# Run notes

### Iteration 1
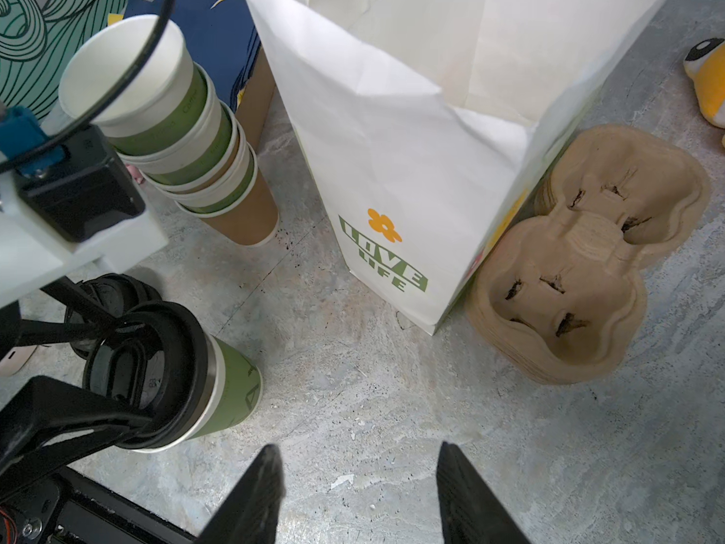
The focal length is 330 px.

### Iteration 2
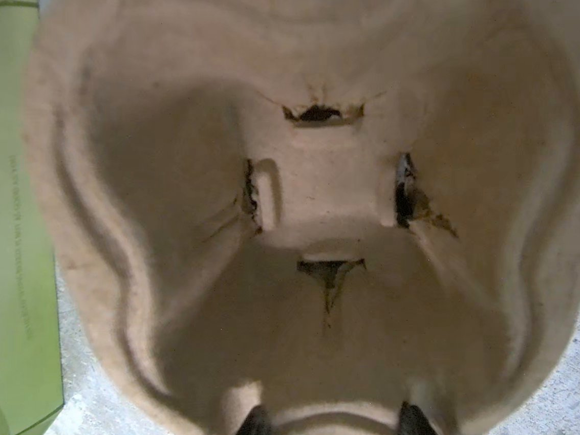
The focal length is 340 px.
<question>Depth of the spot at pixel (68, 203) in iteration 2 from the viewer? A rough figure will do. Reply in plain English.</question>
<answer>The spot at pixel (68, 203) in iteration 2 sits about 0.07 m away.</answer>
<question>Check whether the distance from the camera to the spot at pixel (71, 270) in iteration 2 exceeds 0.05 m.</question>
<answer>Yes.</answer>
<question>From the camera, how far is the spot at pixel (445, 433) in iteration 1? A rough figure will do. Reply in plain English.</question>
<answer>0.29 m from the camera.</answer>
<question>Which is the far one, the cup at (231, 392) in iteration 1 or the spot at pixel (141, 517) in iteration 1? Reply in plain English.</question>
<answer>That's the spot at pixel (141, 517) in iteration 1.</answer>
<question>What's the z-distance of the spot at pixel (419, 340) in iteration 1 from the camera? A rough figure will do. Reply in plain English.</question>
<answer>About 0.32 m.</answer>
